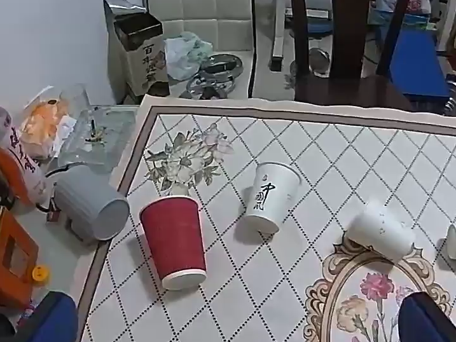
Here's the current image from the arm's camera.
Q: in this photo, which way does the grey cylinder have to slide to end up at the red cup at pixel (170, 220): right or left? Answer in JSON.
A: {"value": "right"}
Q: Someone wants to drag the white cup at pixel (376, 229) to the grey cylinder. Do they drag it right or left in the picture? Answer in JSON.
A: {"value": "left"}
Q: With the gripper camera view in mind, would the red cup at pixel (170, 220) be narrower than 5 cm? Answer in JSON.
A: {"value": false}
